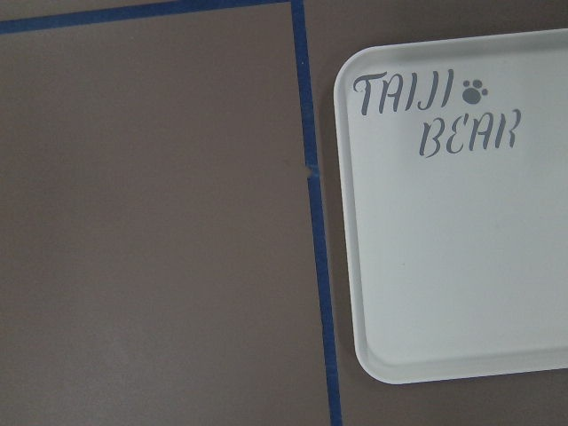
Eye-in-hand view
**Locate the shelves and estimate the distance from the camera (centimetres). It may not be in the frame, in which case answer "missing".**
missing

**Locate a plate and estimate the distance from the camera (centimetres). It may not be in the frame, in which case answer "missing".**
(461, 257), 33.5cm

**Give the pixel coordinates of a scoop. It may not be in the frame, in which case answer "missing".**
missing

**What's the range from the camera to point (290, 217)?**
33.5cm

